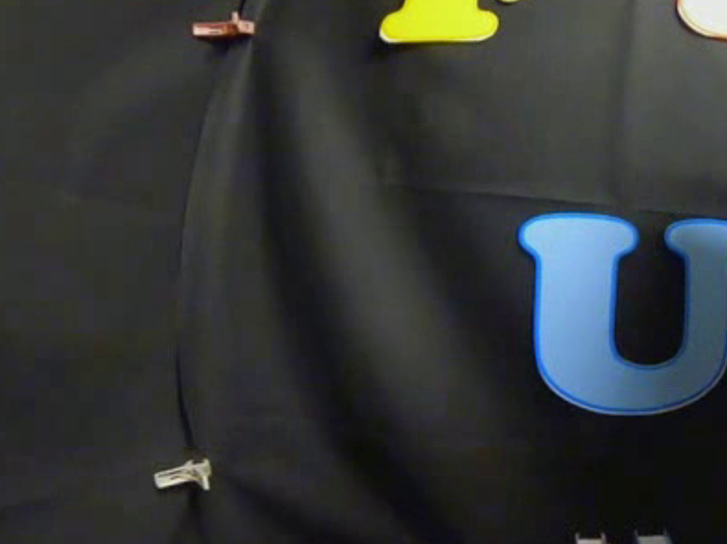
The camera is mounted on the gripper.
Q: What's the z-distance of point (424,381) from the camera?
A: roughly 31.8 inches
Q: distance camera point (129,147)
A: roughly 30.8 inches
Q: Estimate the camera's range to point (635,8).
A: roughly 30.3 inches
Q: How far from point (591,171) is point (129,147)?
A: roughly 25.9 inches
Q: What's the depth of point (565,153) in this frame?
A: roughly 30.4 inches
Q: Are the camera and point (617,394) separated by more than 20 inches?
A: yes
